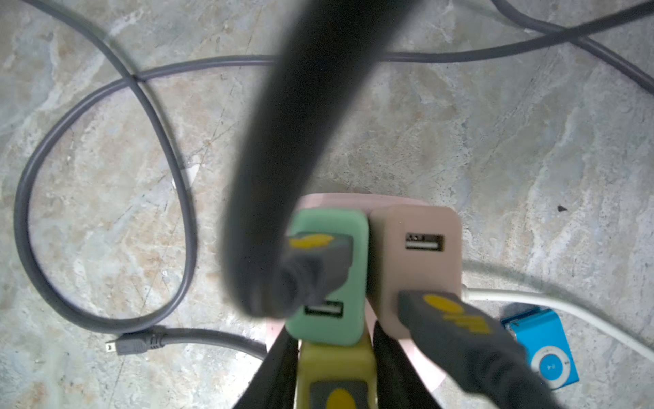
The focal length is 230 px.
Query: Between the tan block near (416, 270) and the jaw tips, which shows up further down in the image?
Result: The jaw tips are further down in the image.
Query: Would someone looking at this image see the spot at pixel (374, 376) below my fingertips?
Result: Yes.
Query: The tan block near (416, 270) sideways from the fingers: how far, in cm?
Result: My estimate is 2.6cm right.
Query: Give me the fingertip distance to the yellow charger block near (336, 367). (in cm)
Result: I estimate 2.5cm.
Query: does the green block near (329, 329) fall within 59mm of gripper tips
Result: yes
